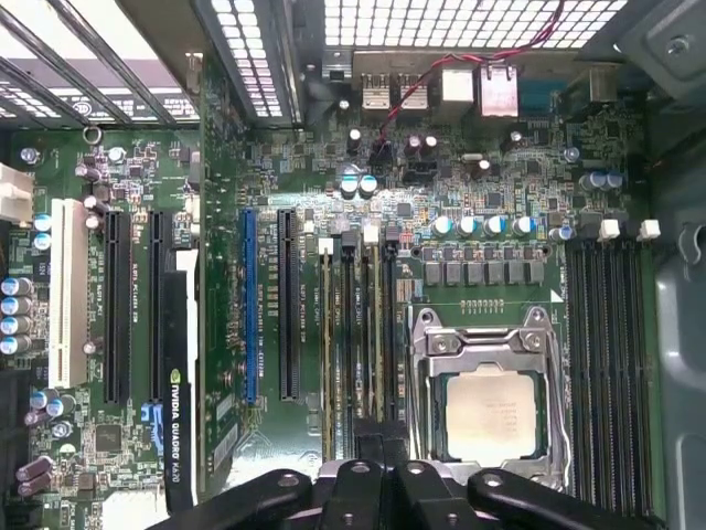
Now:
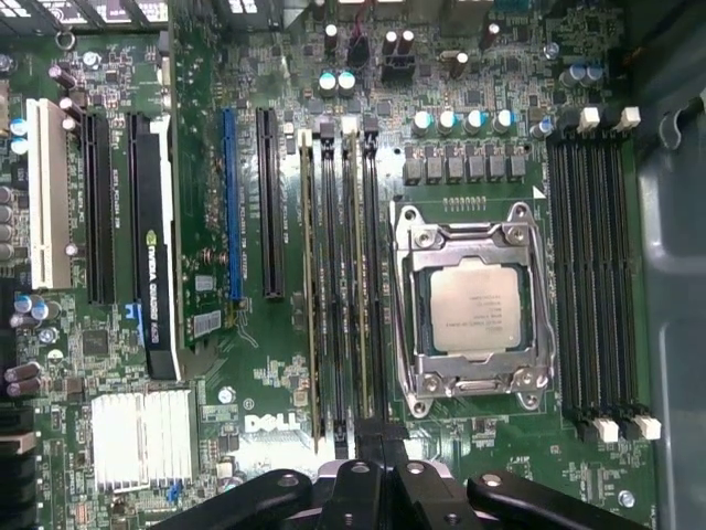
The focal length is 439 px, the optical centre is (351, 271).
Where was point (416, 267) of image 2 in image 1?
[432, 373]
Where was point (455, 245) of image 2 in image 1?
[472, 351]
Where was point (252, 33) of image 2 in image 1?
[275, 130]
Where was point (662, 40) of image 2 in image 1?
[682, 156]
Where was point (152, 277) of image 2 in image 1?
[175, 416]
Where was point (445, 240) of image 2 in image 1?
[462, 345]
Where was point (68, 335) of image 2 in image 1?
[82, 429]
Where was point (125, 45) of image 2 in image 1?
[150, 140]
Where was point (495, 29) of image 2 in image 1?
[517, 136]
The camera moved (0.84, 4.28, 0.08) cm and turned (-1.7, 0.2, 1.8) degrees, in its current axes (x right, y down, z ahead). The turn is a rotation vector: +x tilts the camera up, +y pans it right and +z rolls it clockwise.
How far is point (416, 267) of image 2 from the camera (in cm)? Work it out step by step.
In image 1: (432, 373)
Lens distortion: small
With the camera's turn undone = (432, 373) rotated by (1.7, -0.2, -1.8) degrees = (433, 357)
Parallax in y = 357 − 267 = 90 px
Pixels from centre = 357 − 271 = 86 px
Depth = (focal length × move down − pixels from centre × move ahead) / parallax = (439 × 4.28 − 86 × 0.08) / 90 = (1878.92 − 6.88) / 90 = 1872.04 / 90 = 20.8 cm
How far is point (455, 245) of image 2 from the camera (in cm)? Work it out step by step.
In image 1: (472, 351)
Lens distortion: small
With the camera's turn undone = (472, 351) rotated by (1.7, -0.2, -1.8) degrees = (472, 334)
Parallax in y = 334 − 245 = 89 px
Pixels from centre = 334 − 271 = 63 px
Depth = (focal length × move down − pixels from centre × move ahead) / parallax = (439 × 4.28 − 63 × 0.08) / 89 = (1878.92 − 5.04) / 89 = 1873.88 / 89 = 21.1 cm
